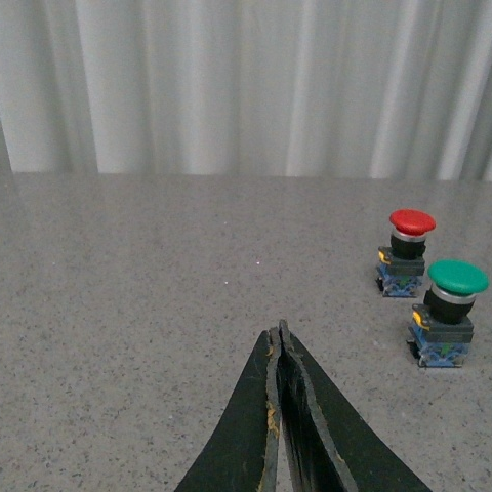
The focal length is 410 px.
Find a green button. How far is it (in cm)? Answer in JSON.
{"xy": [459, 277], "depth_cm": 27.7}
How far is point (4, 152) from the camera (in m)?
0.69
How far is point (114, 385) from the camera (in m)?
0.29
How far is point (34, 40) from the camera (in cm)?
60.9
